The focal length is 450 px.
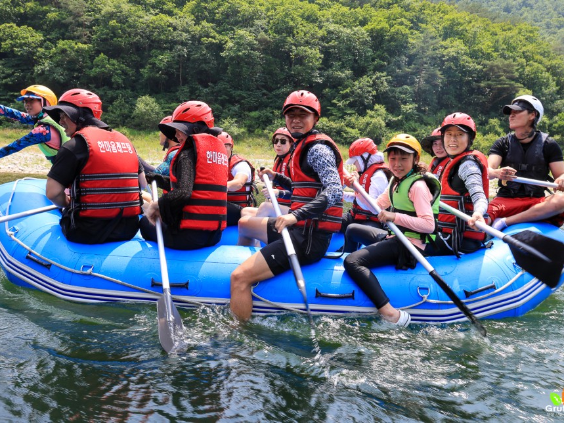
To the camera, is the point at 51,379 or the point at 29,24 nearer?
the point at 51,379

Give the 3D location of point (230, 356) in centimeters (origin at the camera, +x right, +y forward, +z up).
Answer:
(-43, 385, -123)

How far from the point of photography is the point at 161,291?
453 centimetres

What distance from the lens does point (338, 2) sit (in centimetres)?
6001

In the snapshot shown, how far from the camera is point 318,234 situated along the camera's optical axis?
14.1 feet

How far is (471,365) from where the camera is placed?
3.85 m

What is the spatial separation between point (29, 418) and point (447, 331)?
3.56 metres

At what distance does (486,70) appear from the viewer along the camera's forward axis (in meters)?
45.8

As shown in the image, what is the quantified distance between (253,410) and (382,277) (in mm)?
1903

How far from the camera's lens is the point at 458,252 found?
4806mm

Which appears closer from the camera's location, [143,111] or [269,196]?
[269,196]

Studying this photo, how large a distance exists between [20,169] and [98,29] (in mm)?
24754

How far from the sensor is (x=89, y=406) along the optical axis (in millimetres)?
3071

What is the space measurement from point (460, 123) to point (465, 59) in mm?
45886

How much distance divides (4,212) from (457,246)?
527 cm

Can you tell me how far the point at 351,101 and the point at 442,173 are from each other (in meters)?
35.7

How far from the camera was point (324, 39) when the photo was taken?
42999mm

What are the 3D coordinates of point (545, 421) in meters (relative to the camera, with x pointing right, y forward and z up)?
(1.79, 3.12, -1.42)

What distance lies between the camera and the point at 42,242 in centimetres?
484

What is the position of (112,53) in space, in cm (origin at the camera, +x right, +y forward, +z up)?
(-1517, 4041, 1414)

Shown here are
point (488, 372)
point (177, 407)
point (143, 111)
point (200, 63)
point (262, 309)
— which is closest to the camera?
point (177, 407)

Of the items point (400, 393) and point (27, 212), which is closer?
point (400, 393)

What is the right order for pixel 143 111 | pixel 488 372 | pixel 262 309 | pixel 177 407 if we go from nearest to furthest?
pixel 177 407
pixel 488 372
pixel 262 309
pixel 143 111
